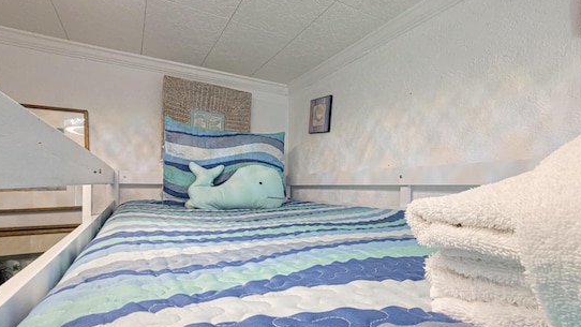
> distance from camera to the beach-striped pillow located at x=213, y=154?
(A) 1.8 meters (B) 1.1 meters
(A) 1.8 meters
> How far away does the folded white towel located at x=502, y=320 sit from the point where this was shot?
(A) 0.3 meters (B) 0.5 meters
(B) 0.5 meters
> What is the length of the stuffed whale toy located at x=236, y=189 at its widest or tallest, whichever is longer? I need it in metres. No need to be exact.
0.5 meters
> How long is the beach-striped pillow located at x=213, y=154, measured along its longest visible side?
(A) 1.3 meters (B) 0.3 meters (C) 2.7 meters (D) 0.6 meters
(D) 0.6 meters
